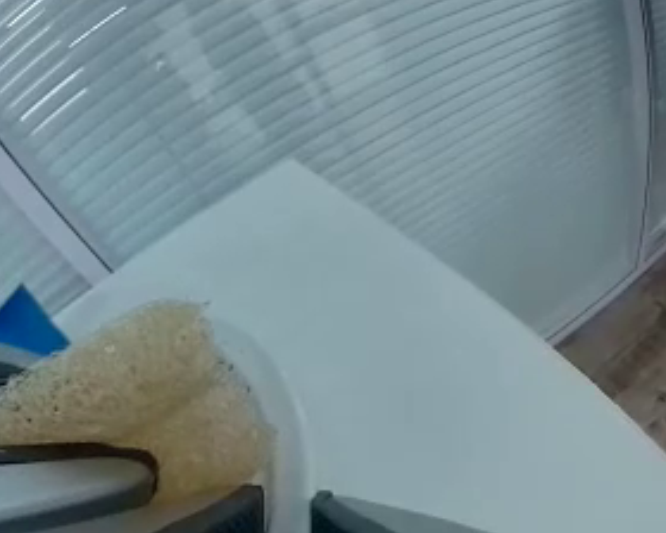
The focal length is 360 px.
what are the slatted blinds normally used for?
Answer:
they're normally used to block light and give privacy.
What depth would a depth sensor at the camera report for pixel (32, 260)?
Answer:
Roughly 38.3 cm.
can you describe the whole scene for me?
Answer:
a white table with a pointed corner sits in front of glass panels with pale horizontal blinds. a tan, spongy-looking object is at the lower left by a round white rim, with a bit of something blue beside it. dark gripper tips show along the bottom edge, and some brown wood-look floor is visible on the right.
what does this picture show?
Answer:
it's a close view from a gripper of a tan, porous sponge-like thing on a white table near some blinds.
